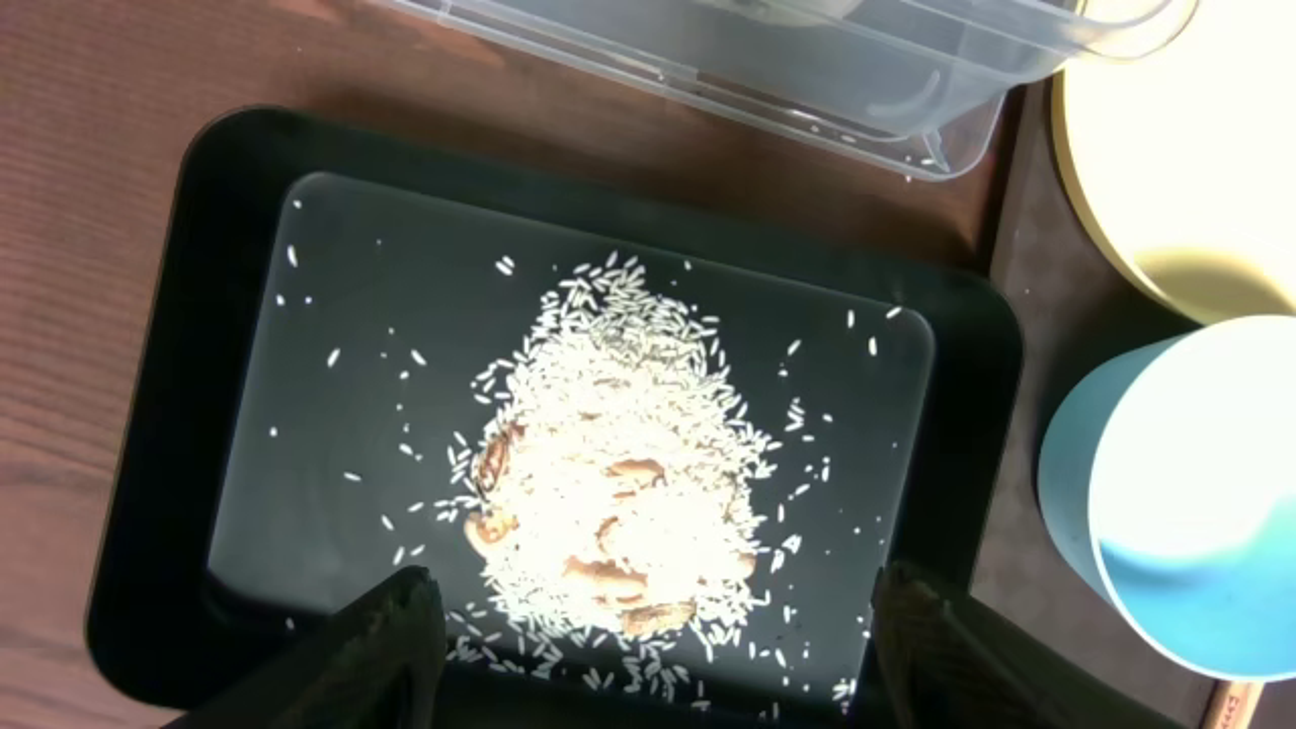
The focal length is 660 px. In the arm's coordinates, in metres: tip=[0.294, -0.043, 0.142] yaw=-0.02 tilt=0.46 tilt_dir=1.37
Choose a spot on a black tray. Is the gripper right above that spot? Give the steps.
Black tray: at (187, 618)
Where the gripper would land: (615, 455)
Offset right in the image ~ -0.150 m
Offset up in the image ~ -0.057 m
Image right, in the arm's axes = (cos(yaw), sin(yaw)) = (cos(-0.02), sin(-0.02)) = (1.000, -0.020)
Image up, in the arm's axes = (-sin(yaw), cos(yaw)) = (0.020, 1.000)
Move = offset right * image right + offset up * image up = -0.150 * (1.000, -0.020) + (-0.057) * (0.020, 1.000) = (-0.151, -0.054) m
Target = tip + move = (0.294, -0.043) + (-0.151, -0.054) = (0.143, -0.097) m
Length of the move = sqrt((-0.151)**2 + (-0.054)**2) = 0.160 m
Lined up (within 0.02 m)? 0.160 >= 0.02, so no
